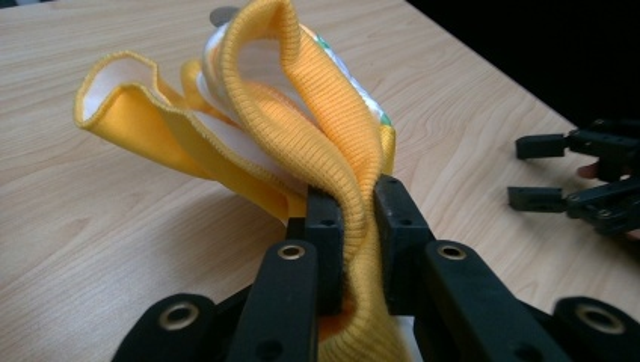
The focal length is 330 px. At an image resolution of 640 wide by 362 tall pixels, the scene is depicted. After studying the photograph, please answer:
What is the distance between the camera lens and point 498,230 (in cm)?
27.2

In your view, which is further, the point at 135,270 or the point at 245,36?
the point at 135,270

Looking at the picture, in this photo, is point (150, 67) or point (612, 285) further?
point (612, 285)

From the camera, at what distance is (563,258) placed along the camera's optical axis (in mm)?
271

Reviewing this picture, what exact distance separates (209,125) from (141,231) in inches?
5.32

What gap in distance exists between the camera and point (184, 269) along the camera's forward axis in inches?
7.94

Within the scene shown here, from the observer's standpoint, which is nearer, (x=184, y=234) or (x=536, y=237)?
(x=184, y=234)

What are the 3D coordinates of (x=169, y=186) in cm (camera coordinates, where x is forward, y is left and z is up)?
(22.9, 10.5, -0.4)

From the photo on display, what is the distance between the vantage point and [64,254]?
0.191 metres

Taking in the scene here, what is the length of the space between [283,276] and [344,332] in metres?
0.024

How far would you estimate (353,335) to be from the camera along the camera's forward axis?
75mm

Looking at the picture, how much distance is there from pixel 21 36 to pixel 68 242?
20.1 cm

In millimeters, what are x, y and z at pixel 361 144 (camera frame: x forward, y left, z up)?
(106, -14, 12)

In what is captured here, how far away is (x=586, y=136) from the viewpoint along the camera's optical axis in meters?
0.285

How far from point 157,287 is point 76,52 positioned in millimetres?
222

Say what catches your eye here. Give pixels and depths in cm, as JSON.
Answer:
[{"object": "small garment", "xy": [302, 113], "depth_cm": 10.7}, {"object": "bench", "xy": [113, 227], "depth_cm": 20.6}]

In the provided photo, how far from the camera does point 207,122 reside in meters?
0.110

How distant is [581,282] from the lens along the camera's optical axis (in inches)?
10.33
